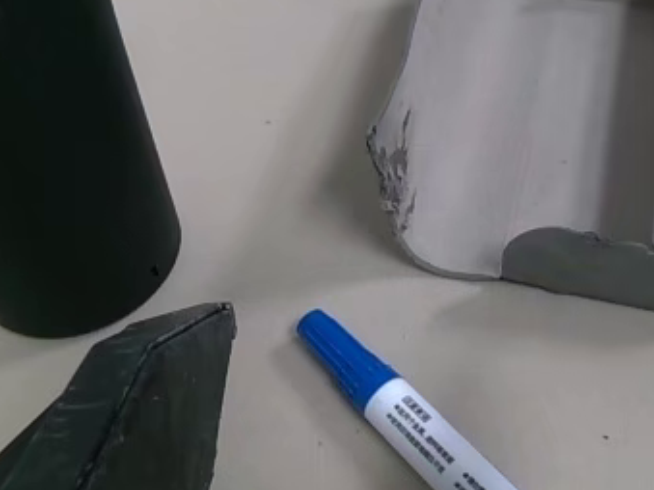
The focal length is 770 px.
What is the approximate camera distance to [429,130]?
0.202 m

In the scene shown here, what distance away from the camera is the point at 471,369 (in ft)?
0.574

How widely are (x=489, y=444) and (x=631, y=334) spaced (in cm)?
4.5

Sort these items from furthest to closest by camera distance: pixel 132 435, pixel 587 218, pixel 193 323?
1. pixel 587 218
2. pixel 193 323
3. pixel 132 435

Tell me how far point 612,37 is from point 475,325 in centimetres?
12.1

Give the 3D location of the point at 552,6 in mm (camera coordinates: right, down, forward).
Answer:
(78, -83, 256)

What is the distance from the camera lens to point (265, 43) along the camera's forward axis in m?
0.263

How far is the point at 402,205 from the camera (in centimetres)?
18.6

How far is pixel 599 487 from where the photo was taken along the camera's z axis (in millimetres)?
154

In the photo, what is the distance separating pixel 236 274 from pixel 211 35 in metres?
0.105

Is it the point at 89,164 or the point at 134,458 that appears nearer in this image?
the point at 134,458

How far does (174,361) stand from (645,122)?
181mm

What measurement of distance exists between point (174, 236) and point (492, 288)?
0.083 m

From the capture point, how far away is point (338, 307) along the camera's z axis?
0.626ft

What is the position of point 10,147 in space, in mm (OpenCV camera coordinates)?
(-58, -18, 147)

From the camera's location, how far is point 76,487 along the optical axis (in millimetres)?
62

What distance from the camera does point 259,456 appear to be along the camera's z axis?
0.168 m

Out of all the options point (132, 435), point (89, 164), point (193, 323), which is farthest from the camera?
point (89, 164)

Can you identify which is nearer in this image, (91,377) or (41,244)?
(91,377)

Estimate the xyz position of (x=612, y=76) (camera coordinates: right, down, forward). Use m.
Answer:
(0.090, -0.053, 0.231)

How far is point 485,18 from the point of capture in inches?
9.78

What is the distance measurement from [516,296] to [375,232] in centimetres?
4.2

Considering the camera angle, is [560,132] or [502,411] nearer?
[502,411]
